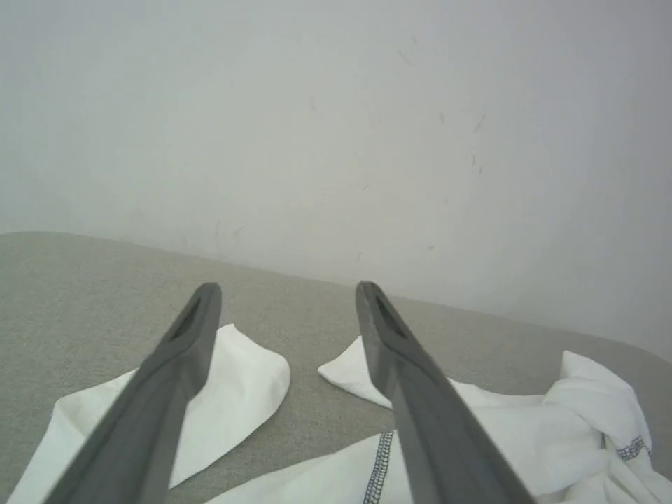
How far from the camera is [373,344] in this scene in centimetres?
8.6

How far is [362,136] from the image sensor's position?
0.56 meters

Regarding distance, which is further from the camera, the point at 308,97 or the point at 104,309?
the point at 308,97

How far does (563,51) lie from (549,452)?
0.56m

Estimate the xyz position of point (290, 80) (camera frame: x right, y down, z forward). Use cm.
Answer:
(-7.0, -25.8, 51.1)

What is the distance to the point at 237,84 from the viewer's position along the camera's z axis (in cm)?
50.3

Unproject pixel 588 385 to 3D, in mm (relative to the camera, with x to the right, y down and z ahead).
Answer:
(212, 113, 310)

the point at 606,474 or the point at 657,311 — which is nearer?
the point at 606,474

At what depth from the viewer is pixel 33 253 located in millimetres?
367

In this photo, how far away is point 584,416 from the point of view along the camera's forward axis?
28.5 cm

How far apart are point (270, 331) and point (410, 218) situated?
0.38 metres

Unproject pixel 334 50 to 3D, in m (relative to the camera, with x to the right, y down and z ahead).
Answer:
(-0.003, -0.296, 0.499)

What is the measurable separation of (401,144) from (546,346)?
35.6cm

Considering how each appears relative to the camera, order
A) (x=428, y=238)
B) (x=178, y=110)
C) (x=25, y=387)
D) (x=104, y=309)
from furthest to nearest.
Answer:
(x=428, y=238)
(x=178, y=110)
(x=104, y=309)
(x=25, y=387)

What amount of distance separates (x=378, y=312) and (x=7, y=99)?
0.69 meters

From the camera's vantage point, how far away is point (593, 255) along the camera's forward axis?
717 millimetres

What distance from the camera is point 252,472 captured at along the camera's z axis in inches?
8.53

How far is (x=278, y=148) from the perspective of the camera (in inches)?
21.79

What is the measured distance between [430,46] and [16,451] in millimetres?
627

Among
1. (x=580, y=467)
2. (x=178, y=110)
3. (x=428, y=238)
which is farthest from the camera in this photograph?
(x=428, y=238)

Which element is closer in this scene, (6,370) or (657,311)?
(6,370)

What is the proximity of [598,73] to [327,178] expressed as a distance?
0.45 meters

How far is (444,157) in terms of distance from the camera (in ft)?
1.94
